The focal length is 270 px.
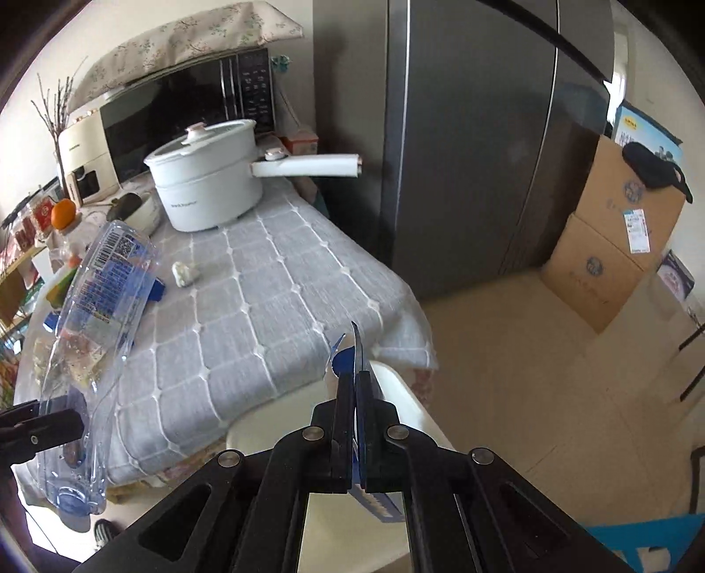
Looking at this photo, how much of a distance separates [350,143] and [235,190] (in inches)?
12.48

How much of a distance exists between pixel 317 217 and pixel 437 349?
0.415 m

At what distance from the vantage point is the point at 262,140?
0.595m

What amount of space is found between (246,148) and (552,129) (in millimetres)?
717

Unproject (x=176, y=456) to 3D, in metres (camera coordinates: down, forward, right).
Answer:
(0.168, 0.227, -0.203)

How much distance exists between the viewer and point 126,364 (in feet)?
0.853

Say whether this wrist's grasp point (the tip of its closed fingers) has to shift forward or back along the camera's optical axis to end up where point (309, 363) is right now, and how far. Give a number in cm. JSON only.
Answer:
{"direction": "forward", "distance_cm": 15.2}

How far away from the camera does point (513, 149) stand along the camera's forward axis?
0.455 m

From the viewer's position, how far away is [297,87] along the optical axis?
679 mm

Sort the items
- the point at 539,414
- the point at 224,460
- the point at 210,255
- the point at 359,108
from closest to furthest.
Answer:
1. the point at 224,460
2. the point at 210,255
3. the point at 359,108
4. the point at 539,414

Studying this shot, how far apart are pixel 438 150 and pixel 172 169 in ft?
1.525

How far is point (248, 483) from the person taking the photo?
6.3cm

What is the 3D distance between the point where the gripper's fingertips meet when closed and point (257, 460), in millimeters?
67

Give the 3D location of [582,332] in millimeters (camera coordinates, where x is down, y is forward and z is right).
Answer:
(76, 664, 753)

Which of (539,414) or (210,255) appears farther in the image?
(539,414)

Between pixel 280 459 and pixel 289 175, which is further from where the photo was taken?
pixel 289 175

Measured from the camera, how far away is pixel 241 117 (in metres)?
0.484

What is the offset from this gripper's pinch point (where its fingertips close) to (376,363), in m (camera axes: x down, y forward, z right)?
(0.030, 0.199, 0.025)

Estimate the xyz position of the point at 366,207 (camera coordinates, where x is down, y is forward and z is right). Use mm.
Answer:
(-239, 610, 27)

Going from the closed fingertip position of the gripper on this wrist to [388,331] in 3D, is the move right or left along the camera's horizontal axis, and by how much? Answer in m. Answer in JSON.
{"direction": "right", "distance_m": 0.040}

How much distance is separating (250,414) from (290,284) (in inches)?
6.80

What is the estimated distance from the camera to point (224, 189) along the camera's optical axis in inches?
16.08

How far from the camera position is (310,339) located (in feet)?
0.946

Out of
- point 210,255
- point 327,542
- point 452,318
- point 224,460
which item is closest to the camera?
point 224,460

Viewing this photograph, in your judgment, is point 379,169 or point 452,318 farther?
point 452,318

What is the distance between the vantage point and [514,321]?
69.7cm

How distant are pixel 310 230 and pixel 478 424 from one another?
519 millimetres
